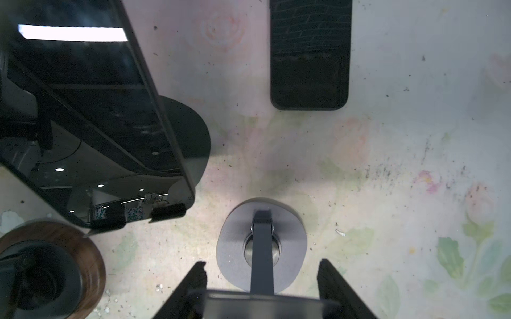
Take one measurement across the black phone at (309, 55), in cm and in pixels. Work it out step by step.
Physical span ≈ 7.1 cm
Edges: (271, 55), (349, 55)
Span in the image = 349 - 271 = 78 px
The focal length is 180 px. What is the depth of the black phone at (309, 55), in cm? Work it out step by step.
Distance = focal length * physical span / span in the image = 180 * 7.1 / 78 = 16.4 cm
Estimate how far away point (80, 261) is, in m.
0.153
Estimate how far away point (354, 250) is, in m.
0.183
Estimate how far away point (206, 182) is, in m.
0.166
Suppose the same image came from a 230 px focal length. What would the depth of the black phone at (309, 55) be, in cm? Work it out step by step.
Distance = focal length * physical span / span in the image = 230 * 7.1 / 78 = 20.9 cm
